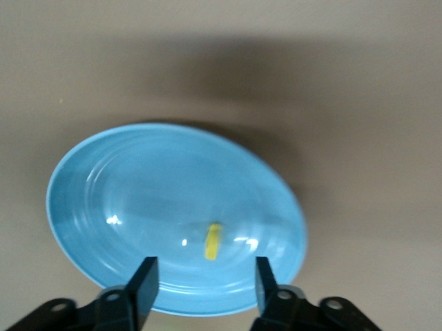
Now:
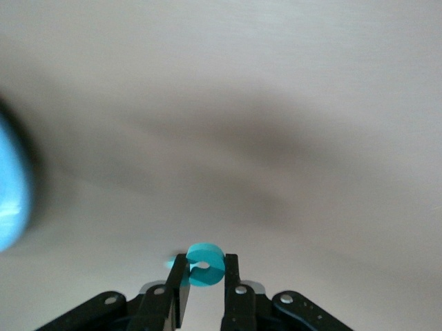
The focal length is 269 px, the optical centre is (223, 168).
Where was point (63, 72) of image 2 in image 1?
[334, 79]
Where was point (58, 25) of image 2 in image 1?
[333, 17]
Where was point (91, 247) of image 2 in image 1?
[349, 268]
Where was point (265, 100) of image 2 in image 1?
out of view
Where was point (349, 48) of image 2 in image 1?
out of view
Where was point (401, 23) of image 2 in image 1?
out of view
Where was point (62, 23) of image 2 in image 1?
[341, 11]
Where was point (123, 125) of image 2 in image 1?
[418, 122]
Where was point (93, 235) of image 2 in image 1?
[353, 256]
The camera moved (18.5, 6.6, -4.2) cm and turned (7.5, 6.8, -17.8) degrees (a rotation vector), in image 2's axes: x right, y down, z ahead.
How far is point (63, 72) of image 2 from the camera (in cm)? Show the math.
In image 1: (334, 79)
Lens distortion: small
With the camera's turn undone = (334, 79) rotated by (-7.5, -6.8, 17.8) degrees = (311, 150)
Shift in x = 311 − 63 = 248 px
Pixels from centre = 311 − 223 = 88 px
Depth = (focal length × move right − pixels from centre × move ahead) / shift = (269 × 18.5 − 88 × (-4.2)) / 248 = (4976.5 − (-369.6)) / 248 = 5346.1 / 248 = 21.6 cm
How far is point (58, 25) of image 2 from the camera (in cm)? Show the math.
In image 1: (333, 17)
Lens distortion: small
With the camera's turn undone = (333, 17) rotated by (-7.5, -6.8, 17.8) degrees = (324, 97)
Shift in x = 324 − 58 = 266 px
Pixels from centre = 324 − 223 = 101 px
Depth = (focal length × move right − pixels from centre × move ahead) / shift = (269 × 18.5 − 101 × (-4.2)) / 266 = (4976.5 − (-424.2)) / 266 = 5400.7 / 266 = 20.3 cm
